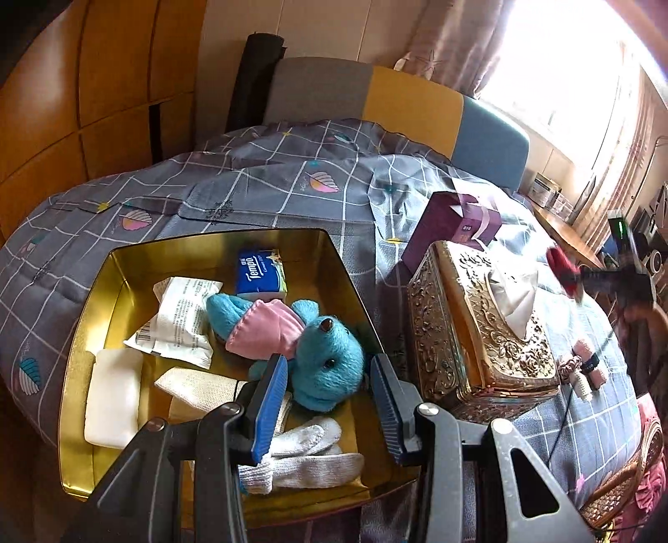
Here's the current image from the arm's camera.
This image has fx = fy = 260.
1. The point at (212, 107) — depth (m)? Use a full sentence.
The point at (212, 107) appears at a camera distance of 1.004 meters.
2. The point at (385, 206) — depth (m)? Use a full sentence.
The point at (385, 206) appears at a camera distance of 0.494 meters.
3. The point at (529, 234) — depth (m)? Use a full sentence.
The point at (529, 234) appears at a camera distance of 0.555 meters.
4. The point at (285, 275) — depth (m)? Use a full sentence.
The point at (285, 275) appears at a camera distance of 0.311 meters.
